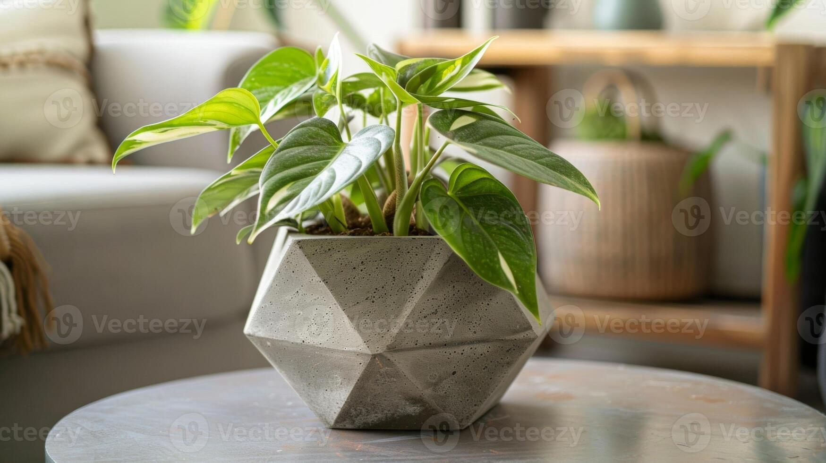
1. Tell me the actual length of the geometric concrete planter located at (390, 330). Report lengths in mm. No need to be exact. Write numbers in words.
One hundred eighty-eight millimetres
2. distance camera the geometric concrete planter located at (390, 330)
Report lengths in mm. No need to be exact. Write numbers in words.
Eight hundred sixty millimetres
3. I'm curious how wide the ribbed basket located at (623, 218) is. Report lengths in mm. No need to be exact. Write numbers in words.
Two hundred forty millimetres
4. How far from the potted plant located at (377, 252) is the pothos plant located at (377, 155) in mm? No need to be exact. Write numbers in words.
Eighty-four millimetres
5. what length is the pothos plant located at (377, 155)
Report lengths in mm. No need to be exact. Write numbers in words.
Three hundred nine millimetres
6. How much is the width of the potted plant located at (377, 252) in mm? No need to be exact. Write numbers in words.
Two hundred seventy-nine millimetres
